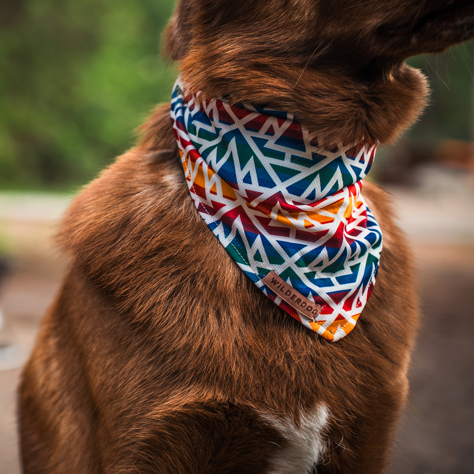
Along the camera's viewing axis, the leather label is 64 cm out.
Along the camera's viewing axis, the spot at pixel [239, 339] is 63 cm out.
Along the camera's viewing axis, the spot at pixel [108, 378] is 64 cm out.
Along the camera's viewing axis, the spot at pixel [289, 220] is 64 cm out.
